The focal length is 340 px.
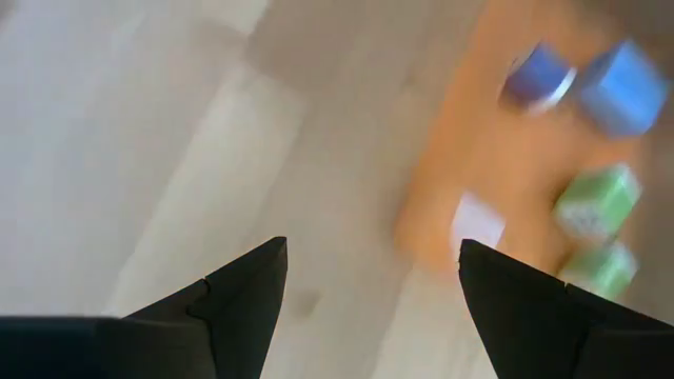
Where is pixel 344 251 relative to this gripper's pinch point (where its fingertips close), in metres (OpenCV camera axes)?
(-0.007, 0.014, 0.084)

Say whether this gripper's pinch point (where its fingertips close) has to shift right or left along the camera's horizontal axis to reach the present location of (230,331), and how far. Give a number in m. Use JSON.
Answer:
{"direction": "left", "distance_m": 0.032}

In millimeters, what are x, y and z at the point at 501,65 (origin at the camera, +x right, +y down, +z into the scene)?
(119, -94, 250)

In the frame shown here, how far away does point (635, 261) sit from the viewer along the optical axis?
9.30 inches

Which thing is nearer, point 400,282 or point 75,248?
point 75,248

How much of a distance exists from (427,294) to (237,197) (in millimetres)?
126

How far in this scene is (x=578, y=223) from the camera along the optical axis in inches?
9.38

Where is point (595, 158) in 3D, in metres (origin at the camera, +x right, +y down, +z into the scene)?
(0.206, -0.028, 0.272)

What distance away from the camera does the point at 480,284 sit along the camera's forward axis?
0.090 m

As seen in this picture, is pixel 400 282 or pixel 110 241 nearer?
pixel 110 241

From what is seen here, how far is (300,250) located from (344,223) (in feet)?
0.097

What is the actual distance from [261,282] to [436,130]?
0.176 metres

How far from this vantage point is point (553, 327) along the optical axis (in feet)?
0.209

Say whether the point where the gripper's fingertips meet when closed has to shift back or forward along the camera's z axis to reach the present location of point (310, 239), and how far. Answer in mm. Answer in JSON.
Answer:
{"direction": "forward", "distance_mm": 78}

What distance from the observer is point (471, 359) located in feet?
0.699

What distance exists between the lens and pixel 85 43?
163 millimetres

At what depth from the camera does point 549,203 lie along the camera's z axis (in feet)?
0.821

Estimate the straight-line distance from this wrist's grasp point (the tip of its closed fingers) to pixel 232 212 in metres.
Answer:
0.094

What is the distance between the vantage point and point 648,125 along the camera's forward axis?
0.822ft

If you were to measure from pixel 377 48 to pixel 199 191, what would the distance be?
0.140 metres

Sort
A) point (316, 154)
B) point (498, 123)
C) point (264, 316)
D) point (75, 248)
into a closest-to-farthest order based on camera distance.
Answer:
point (264, 316)
point (75, 248)
point (316, 154)
point (498, 123)

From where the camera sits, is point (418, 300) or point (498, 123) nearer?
point (418, 300)

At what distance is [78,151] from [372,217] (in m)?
0.151

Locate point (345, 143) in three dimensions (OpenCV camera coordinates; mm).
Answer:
(3, -29, 202)

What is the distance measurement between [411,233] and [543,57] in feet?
0.481

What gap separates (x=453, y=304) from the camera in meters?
0.213

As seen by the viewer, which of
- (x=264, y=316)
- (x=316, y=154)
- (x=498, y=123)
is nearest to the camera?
(x=264, y=316)
